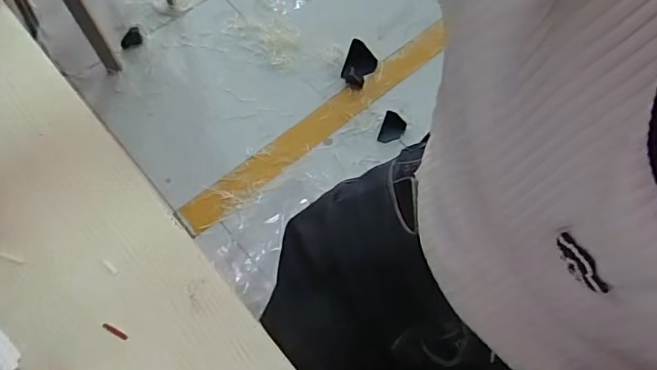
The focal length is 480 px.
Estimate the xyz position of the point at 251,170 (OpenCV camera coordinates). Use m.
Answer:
(-0.179, -0.034, 1.114)

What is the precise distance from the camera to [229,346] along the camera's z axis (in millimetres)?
291

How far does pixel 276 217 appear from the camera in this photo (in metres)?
1.047

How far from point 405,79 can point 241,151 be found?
1.455 feet

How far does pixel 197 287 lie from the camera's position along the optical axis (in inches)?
11.93

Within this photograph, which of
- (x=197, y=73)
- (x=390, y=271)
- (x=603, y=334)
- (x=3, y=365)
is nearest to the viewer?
(x=3, y=365)

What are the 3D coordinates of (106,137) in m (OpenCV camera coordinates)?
(-0.158, -0.034, 0.341)

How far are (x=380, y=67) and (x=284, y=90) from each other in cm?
25.3

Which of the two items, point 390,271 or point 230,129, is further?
point 230,129

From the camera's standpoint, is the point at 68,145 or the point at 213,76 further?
the point at 213,76

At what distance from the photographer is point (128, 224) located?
12.49 inches

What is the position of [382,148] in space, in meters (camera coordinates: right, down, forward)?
(0.129, -0.086, 1.146)

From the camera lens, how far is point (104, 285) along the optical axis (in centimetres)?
30.0

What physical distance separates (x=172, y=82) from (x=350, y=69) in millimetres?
447

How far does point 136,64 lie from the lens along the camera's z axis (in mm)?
1210

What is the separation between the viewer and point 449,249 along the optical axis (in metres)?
0.375

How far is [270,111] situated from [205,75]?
193mm

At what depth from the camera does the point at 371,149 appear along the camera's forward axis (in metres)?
1.146

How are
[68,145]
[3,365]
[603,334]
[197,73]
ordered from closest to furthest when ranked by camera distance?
1. [3,365]
2. [603,334]
3. [68,145]
4. [197,73]

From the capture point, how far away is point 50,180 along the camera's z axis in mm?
328

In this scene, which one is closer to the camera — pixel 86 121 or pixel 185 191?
pixel 86 121

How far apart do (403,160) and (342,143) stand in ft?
2.138

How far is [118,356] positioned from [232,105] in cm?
95.6
